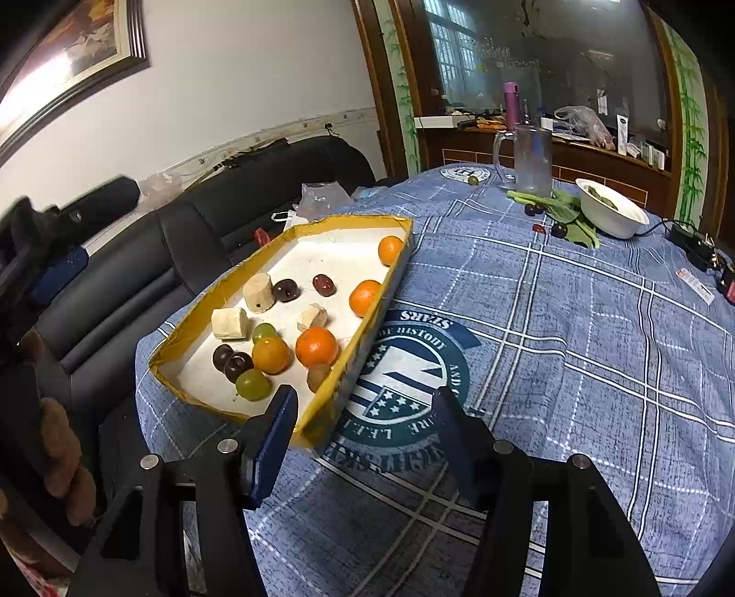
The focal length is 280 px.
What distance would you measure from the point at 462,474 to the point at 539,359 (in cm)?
16.7

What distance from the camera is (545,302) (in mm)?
237

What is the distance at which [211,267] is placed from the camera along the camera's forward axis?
0.896 metres

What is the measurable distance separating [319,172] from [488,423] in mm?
1268

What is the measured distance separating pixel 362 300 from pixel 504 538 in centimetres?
22.5

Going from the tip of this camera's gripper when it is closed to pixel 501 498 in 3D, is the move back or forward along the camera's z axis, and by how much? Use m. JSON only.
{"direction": "back", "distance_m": 0.077}

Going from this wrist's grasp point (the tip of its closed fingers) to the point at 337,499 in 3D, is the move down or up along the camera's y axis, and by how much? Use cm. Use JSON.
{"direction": "down", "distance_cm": 7.6}

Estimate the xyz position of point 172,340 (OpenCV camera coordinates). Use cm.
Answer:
(-19.0, 2.3, 23.5)

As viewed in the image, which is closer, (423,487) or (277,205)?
(423,487)

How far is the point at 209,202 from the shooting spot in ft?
2.930

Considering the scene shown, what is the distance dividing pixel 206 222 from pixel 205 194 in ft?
0.424

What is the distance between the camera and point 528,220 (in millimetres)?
378

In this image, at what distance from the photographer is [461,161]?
112.3cm

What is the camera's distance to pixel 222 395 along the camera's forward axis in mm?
219

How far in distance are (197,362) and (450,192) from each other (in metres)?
0.520

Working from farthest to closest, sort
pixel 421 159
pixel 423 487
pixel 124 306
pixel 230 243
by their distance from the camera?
pixel 421 159, pixel 230 243, pixel 124 306, pixel 423 487

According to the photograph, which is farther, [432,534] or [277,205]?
[277,205]

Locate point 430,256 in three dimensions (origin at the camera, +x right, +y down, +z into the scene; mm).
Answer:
(83, -75, 338)

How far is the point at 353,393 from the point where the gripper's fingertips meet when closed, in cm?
8.2

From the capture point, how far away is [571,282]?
25.1cm

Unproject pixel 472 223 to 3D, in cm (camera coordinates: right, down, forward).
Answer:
(15.7, -13.4, 36.8)

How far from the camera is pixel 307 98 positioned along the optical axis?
1.159 m

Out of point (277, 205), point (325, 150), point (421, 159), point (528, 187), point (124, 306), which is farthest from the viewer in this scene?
point (421, 159)

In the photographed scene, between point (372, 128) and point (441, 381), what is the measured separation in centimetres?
181.8

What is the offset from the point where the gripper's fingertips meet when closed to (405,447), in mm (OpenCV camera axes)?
(26, 48, 39)

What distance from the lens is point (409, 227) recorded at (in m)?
0.320
